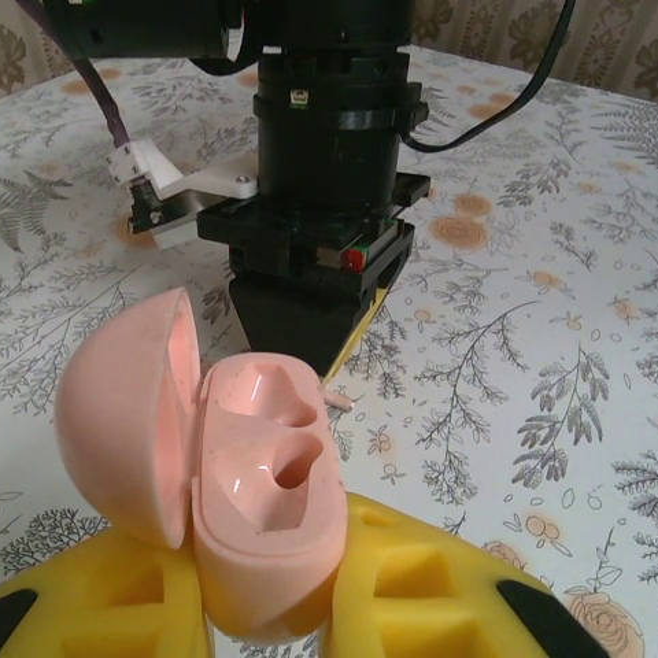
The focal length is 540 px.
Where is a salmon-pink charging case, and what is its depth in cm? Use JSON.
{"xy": [228, 455], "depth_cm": 7.7}
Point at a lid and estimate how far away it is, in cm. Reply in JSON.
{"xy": [128, 396], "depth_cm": 6.3}
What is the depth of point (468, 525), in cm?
22.7
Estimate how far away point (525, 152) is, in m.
0.46
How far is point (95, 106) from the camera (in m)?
0.51
